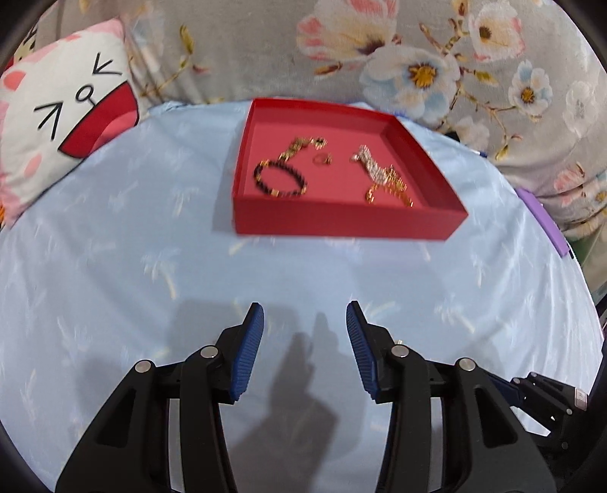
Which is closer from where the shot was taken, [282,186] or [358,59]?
[282,186]

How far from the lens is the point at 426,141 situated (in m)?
0.386

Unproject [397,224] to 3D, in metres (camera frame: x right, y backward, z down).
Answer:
(0.089, -0.209, -0.021)

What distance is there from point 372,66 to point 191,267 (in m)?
0.466

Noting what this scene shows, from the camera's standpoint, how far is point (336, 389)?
0.428 feet

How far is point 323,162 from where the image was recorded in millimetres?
293

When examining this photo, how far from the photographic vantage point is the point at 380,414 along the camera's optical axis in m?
0.120

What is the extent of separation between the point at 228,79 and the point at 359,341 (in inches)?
19.71

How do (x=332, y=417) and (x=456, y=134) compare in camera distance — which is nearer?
(x=332, y=417)

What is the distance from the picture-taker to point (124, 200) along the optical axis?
0.209 metres

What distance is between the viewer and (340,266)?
19.8 centimetres

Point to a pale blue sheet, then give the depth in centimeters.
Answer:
(114, 266), 15.7 centimeters

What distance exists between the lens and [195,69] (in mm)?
335

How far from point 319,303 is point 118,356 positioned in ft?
0.522

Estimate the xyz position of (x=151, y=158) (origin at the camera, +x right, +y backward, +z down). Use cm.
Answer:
(-21.6, -26.2, -12.5)

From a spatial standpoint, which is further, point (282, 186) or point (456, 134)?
point (456, 134)

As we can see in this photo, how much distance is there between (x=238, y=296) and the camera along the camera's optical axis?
16.5 centimetres

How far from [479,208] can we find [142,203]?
0.493 meters

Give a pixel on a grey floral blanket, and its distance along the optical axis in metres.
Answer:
(247, 49), 0.314 metres

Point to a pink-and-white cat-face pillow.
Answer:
(56, 113)
